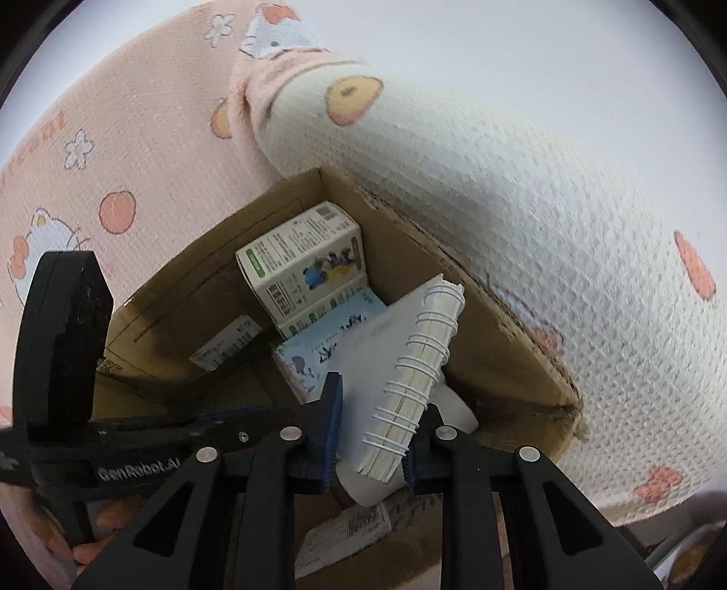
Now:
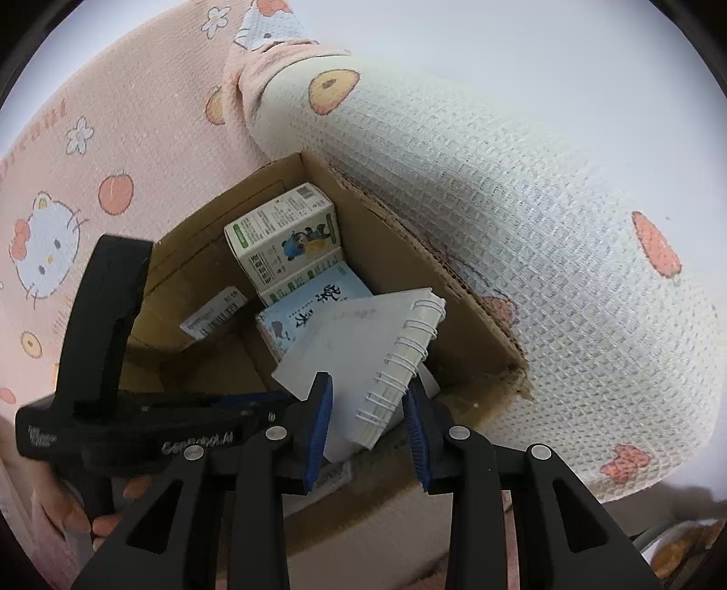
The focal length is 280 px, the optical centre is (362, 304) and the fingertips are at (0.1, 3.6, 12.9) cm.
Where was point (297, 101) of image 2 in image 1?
[313, 111]
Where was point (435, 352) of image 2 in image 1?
[475, 387]
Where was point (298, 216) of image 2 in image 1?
[320, 240]
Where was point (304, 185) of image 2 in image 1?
[323, 204]
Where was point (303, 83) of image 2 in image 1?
[319, 91]
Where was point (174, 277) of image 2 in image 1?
[182, 305]
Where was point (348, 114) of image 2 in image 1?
[373, 125]
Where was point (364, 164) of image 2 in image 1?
[394, 181]
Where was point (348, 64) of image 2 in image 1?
[367, 71]
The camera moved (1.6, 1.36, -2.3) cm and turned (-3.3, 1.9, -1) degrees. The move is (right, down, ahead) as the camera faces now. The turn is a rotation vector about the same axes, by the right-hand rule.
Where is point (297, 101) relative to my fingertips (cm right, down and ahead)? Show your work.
In image 1: (313, 111)
Lens distortion: too large to triangulate
Depth by eye ≈ 20.9 cm
Right of the camera ≈ -6.2 cm
Down from the camera ≈ -19.2 cm
From the fingertips = (right, down, depth) − fingertips = (-6.2, -19.2, 20.9) − (0.1, 3.6, 12.9) = (-6.3, -22.8, 8.0) cm
Is that point where the fingertips would close? no
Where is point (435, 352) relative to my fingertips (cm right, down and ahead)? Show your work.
In image 1: (475, 387)
Lens distortion: too large to triangulate
Depth by eye ≈ 19.8 cm
Right of the camera ≈ 5.4 cm
Down from the camera ≈ 3.5 cm
From the fingertips = (right, down, depth) − fingertips = (5.4, 3.5, 19.8) − (0.1, 3.6, 12.9) = (5.3, -0.1, 6.9) cm
Is that point where the fingertips would close? no
